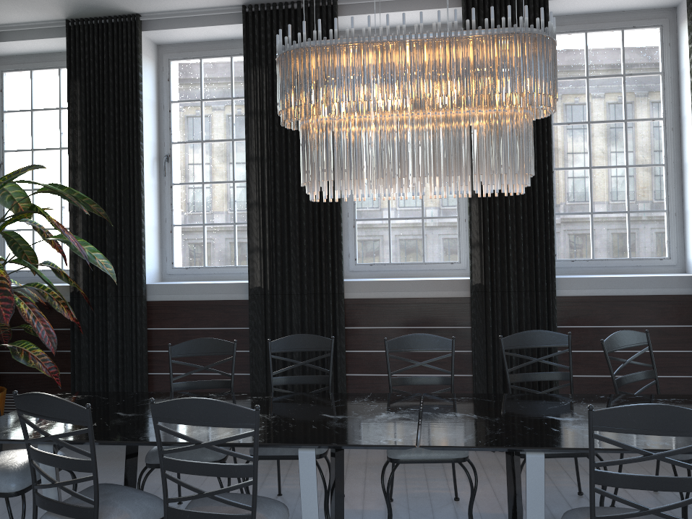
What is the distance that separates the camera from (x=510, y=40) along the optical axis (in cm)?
261

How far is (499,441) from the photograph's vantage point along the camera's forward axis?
251 cm

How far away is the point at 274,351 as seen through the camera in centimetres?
385

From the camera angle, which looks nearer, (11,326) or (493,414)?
(493,414)

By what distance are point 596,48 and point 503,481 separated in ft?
10.6

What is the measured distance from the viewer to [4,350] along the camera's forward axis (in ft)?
17.2

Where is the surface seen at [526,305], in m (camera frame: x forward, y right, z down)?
(4.53, 1.28, 0.32)

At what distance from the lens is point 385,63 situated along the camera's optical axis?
2.70 meters

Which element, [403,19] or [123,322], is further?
[123,322]

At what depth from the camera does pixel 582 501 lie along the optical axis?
3.66 metres

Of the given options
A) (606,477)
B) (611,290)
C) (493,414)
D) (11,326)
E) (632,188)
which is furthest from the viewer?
(11,326)

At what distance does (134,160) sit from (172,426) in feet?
8.97

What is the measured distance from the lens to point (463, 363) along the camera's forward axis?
4.66 meters

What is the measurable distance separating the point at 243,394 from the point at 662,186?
135 inches

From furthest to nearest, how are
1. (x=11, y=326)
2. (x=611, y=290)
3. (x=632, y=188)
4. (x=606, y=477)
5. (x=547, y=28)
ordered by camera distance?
(x=11, y=326), (x=632, y=188), (x=611, y=290), (x=547, y=28), (x=606, y=477)

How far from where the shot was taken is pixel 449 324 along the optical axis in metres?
4.67

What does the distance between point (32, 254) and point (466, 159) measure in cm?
366

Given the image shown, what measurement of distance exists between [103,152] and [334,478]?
3160mm

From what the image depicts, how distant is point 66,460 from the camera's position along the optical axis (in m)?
2.41

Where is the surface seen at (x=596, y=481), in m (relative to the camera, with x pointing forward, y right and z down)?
(2.10, 0.81, 0.72)

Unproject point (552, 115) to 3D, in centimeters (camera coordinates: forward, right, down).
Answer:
(486, 159, -111)

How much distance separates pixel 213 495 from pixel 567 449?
131cm

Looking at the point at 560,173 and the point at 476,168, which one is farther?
the point at 560,173
